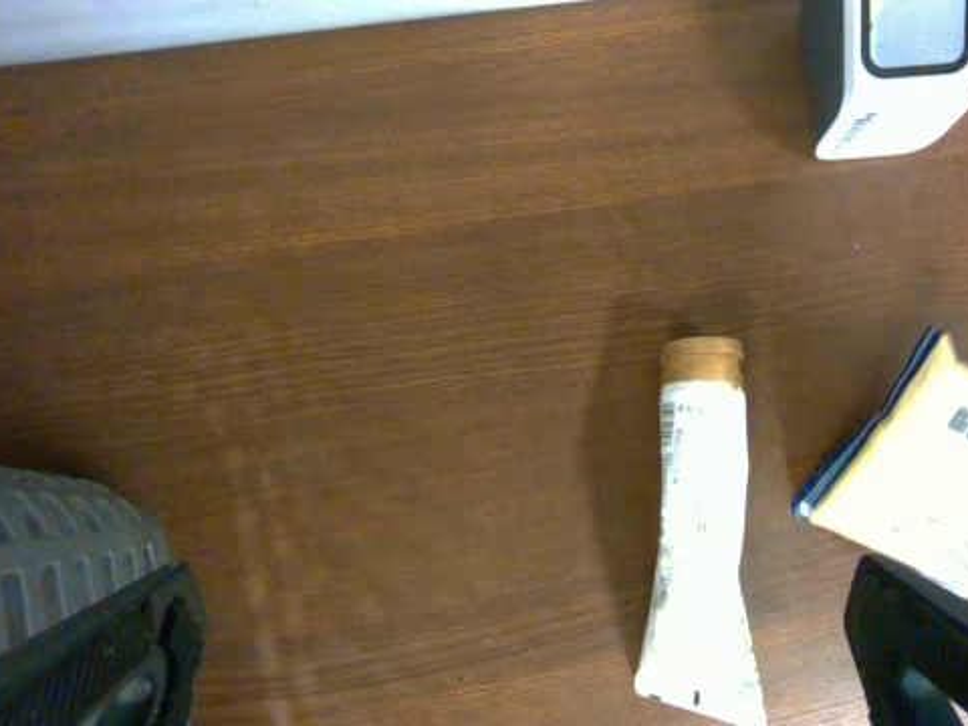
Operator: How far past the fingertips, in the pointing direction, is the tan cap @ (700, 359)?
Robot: 26.6 centimetres
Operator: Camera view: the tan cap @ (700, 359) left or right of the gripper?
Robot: right
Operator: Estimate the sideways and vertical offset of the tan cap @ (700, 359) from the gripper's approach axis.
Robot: right by 9.6 centimetres, down by 9.0 centimetres
